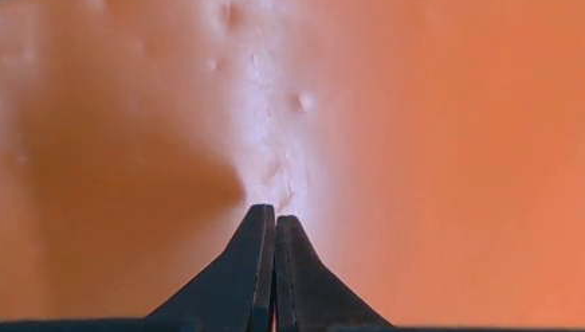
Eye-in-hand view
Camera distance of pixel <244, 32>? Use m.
Depth: 0.153 meters.
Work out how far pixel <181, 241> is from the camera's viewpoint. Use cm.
Depth: 16.0 centimeters.
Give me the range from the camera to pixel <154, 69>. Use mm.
It's 146 millimeters away.
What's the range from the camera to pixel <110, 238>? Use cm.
Maybe 15.2 centimeters.
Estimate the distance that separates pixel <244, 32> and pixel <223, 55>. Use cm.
They're about 0.8 centimeters apart.
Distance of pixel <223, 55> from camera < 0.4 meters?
Yes.
